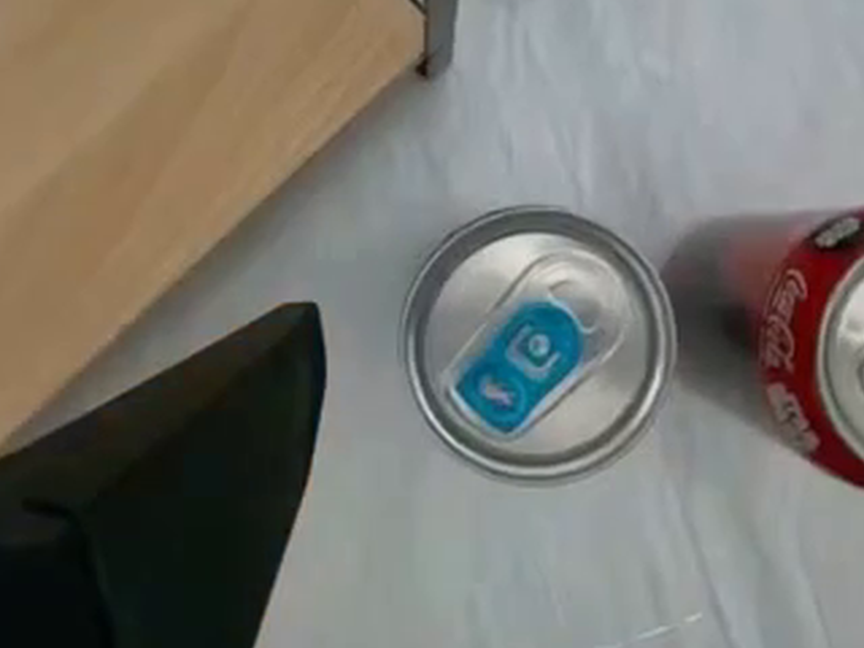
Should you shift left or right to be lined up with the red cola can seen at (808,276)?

right

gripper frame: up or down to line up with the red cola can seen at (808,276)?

down

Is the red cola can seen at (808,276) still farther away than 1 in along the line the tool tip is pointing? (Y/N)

Y

